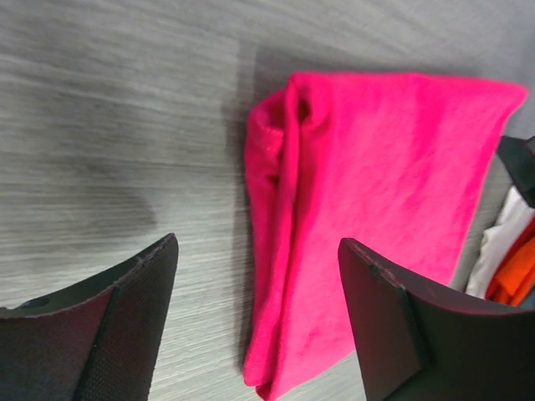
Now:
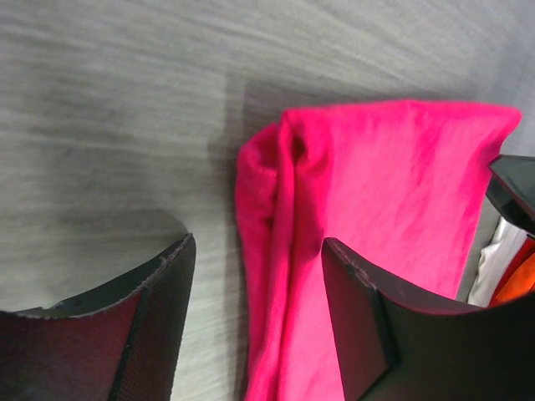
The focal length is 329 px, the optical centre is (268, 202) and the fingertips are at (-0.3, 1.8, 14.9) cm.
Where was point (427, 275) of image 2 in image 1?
[426, 247]
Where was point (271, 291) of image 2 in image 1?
[275, 245]
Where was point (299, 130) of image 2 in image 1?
[305, 94]
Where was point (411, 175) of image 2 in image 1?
[413, 147]
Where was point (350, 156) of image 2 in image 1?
[353, 123]
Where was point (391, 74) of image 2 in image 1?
[398, 48]
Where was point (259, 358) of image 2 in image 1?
[262, 311]
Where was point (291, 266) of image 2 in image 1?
[294, 222]
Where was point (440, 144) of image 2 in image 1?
[443, 119]
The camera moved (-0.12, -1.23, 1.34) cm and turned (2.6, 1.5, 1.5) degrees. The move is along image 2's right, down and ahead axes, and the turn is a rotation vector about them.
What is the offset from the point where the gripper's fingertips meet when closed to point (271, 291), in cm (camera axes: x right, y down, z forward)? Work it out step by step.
Match in image 1: (275, 245)
Lens distortion: small
Corrected for the turn = (275, 245) rotated by (-2.6, -1.5, -1.5) degrees = (268, 260)
Disparity in y = 260 - 291 = -31 px
Pixels from centre = 260 - 202 = 58 px
Depth = (focal length * move down - pixels from centre * move ahead) / disparity = (329 * (-1.23) - 58 * 1.34) / (-31) = (-404.67 - 77.72) / (-31) = -482.39 / (-31) = 15.6 cm
Right of the camera = (x - centre x) * depth / focal length = (271 - 268) * 15.6 / 329 = 0.1 cm
Down from the camera = (y - centre y) * depth / focal length = (291 - 202) * 15.6 / 329 = 4.2 cm
From the fingertips = (right, down, depth) - fingertips = (0.1, 4.2, 15.6) - (-0.3, 1.8, 14.9) = (0.4, 2.4, 0.7) cm
Between the fingers? no
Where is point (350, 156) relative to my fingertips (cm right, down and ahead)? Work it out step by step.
Match in image 1: (353, 123)
Lens distortion: small
Corrected for the turn = (353, 123) rotated by (-2.6, -1.5, -1.5) degrees = (341, 137)
Disparity in y = 137 - 156 = -19 px
Pixels from centre = 137 - 202 = -65 px
Depth = (focal length * move down - pixels from centre * move ahead) / disparity = (329 * (-1.23) - (-65) * 1.34) / (-19) = (-404.67 - (-87.1)) / (-19) = -317.57 / (-19) = 16.7 cm
Right of the camera = (x - centre x) * depth / focal length = (350 - 268) * 16.7 / 329 = 4.2 cm
Down from the camera = (y - centre y) * depth / focal length = (156 - 202) * 16.7 / 329 = -2.3 cm
From the fingertips = (right, down, depth) - fingertips = (4.2, -2.3, 16.7) - (-0.3, 1.8, 14.9) = (4.5, -4.1, 1.8) cm
Between the fingers? no
